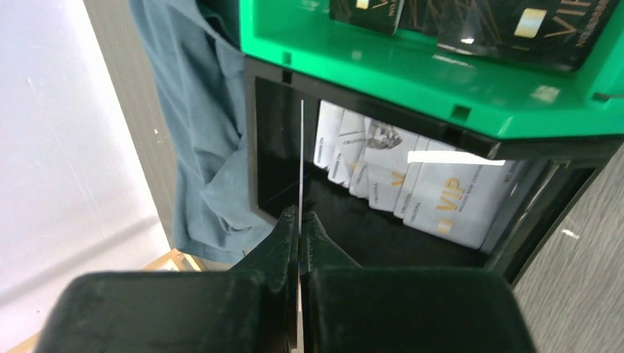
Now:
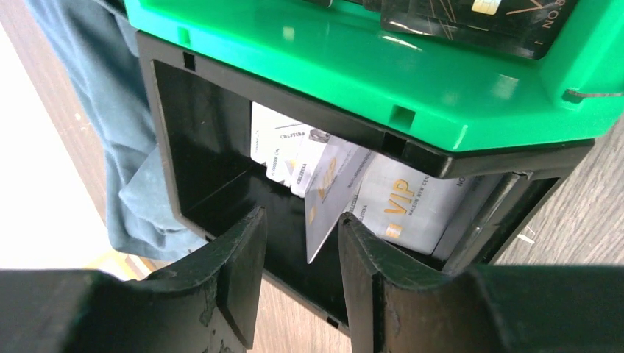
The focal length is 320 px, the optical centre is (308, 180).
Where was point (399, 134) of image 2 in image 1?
[456, 126]
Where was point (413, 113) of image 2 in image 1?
[468, 110]
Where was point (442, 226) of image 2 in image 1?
[489, 222]
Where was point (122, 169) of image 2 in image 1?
[203, 171]
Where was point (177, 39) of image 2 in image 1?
[280, 60]
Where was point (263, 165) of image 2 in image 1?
[325, 169]
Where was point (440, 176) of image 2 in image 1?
[489, 158]
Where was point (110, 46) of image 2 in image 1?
[206, 70]
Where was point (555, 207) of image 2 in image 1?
[598, 203]
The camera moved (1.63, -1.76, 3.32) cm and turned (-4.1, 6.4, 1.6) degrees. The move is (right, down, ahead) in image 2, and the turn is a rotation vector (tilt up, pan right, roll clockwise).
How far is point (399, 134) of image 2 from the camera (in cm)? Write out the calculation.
Same point in image 1: (456, 126)
Lens distortion: small
With the camera's turn undone = (456, 126) rotated by (4.1, -6.4, -1.6) degrees = (415, 101)
Parallax in y = 101 − 134 = -33 px
Pixels from centre = 101 − 180 = -79 px
Depth = (focal length × move down − pixels from centre × move ahead) / parallax = (320 × (-1.76) − (-79) × 3.32) / (-33) = (-563.2 − (-262.28)) / (-33) = -300.92 / (-33) = 9.1 cm
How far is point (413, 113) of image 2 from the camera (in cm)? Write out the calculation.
Same point in image 1: (468, 110)
Lens distortion: small
With the camera's turn undone = (468, 110) rotated by (4.1, -6.4, -1.6) degrees = (426, 86)
Parallax in y = 86 − 113 = -27 px
Pixels from centre = 86 − 180 = -94 px
Depth = (focal length × move down − pixels from centre × move ahead) / parallax = (320 × (-1.76) − (-94) × 3.32) / (-27) = (-563.2 − (-312.08)) / (-27) = -251.12 / (-27) = 9.3 cm
